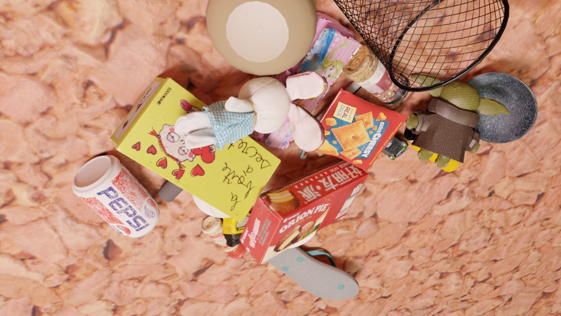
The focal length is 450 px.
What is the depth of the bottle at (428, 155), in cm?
87.2
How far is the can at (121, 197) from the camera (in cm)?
73.3
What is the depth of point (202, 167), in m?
0.636
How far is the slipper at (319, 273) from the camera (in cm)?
101.9
